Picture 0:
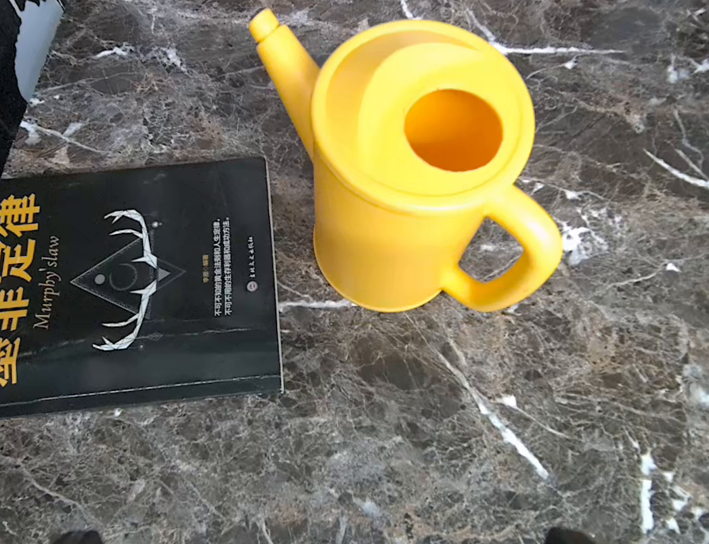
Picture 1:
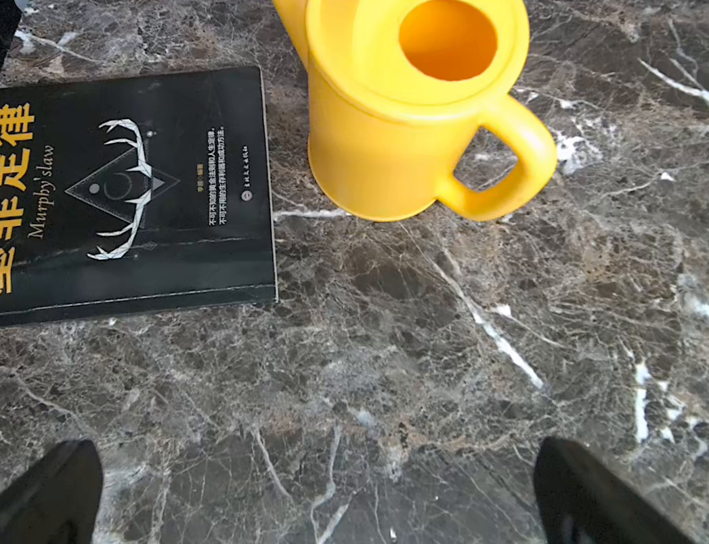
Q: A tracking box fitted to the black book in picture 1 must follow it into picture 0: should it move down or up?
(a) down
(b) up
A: (a) down
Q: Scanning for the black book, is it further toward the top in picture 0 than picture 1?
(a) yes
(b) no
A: (b) no
